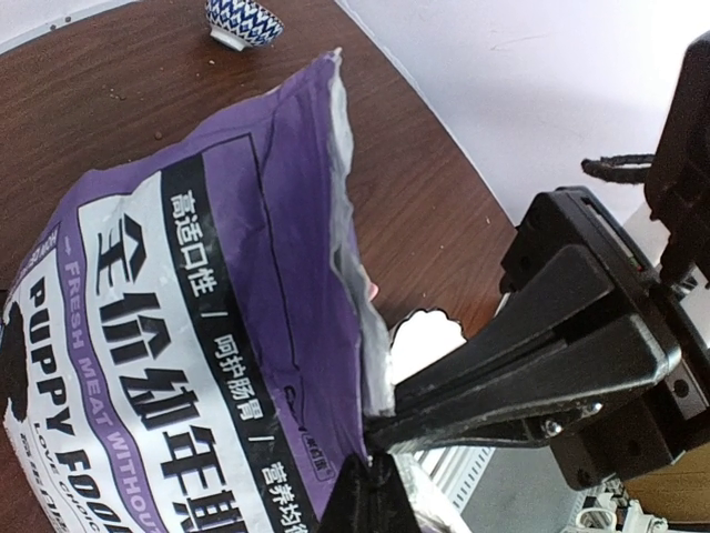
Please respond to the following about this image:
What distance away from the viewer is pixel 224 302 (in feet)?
0.39

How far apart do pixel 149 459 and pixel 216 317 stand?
0.06 m

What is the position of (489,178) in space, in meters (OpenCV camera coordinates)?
(0.254, -0.204, 0.712)

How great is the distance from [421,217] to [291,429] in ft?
1.47

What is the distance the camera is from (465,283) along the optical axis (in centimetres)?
54.7

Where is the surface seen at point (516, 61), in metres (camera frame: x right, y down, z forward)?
(0.262, -0.374, 0.535)

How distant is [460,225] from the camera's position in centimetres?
58.0

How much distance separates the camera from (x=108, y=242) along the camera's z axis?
0.12 metres

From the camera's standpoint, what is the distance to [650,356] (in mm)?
76

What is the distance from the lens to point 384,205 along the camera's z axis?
496 mm

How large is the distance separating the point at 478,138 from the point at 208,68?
50.4 cm

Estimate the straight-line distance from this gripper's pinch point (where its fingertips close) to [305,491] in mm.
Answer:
43

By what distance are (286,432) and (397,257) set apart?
14.92 inches

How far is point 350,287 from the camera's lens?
8.5 cm

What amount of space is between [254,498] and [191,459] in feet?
0.09

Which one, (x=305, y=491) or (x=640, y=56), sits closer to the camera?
(x=305, y=491)

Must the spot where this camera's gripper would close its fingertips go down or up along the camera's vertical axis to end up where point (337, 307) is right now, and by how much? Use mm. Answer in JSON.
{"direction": "up", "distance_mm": 46}

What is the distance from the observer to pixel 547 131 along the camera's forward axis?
58.2cm

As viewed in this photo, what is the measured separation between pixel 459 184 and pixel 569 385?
0.57 meters

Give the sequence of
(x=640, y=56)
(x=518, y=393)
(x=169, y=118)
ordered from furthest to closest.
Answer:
(x=640, y=56) → (x=169, y=118) → (x=518, y=393)

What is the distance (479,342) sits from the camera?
90 millimetres

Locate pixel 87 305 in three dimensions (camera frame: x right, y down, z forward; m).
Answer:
(-0.105, 0.010, 0.115)

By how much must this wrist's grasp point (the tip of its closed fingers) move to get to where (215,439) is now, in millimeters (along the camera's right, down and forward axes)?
(-55, 5, 26)

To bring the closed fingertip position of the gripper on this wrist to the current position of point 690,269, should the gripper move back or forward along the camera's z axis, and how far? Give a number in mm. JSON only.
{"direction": "back", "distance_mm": 21}

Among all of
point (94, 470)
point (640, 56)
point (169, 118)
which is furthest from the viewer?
point (640, 56)

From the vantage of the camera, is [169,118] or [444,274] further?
[444,274]

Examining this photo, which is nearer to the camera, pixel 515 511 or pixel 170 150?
pixel 170 150
